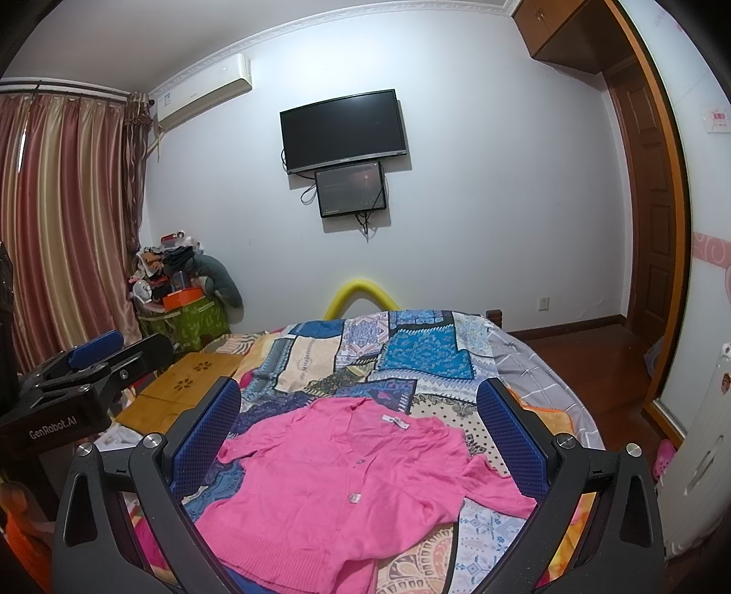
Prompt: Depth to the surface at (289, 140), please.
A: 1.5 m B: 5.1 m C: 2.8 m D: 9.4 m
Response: A: 1.5 m

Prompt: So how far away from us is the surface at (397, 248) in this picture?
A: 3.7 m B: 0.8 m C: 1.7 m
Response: C: 1.7 m

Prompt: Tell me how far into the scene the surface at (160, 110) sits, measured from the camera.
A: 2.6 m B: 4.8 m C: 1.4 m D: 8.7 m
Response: C: 1.4 m

